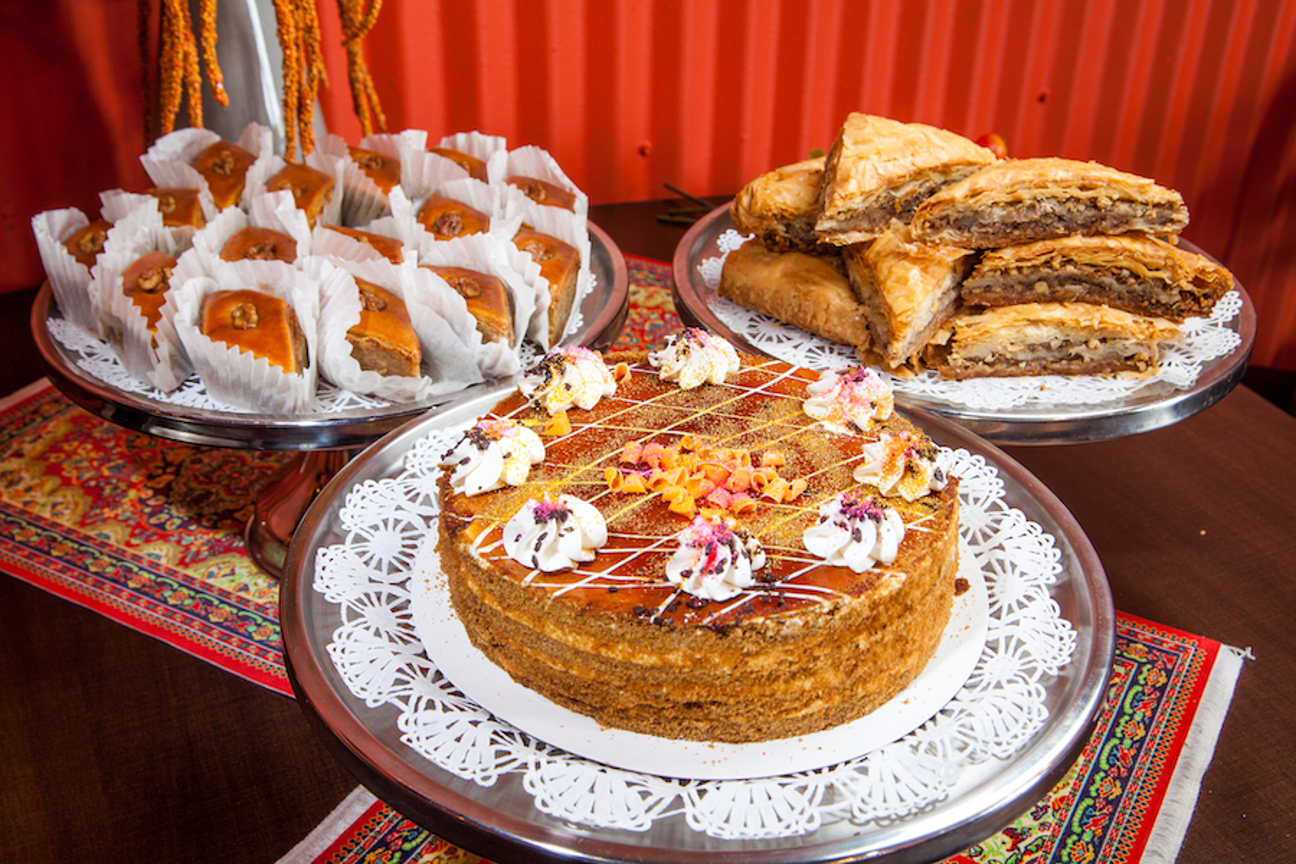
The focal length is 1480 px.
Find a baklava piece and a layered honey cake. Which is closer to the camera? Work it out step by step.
Baklava piece: at (1046, 205), depth ≈ 86.9 cm
Layered honey cake: at (702, 540), depth ≈ 63.1 cm
Compare the depths: 63.1 < 86.9
Closer to the camera: layered honey cake
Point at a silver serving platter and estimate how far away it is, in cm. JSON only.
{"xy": [308, 425], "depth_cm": 75.2}
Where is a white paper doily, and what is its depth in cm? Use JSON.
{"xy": [704, 804], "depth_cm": 59.9}
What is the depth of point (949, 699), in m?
0.647
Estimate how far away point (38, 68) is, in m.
1.153
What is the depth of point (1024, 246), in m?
0.864
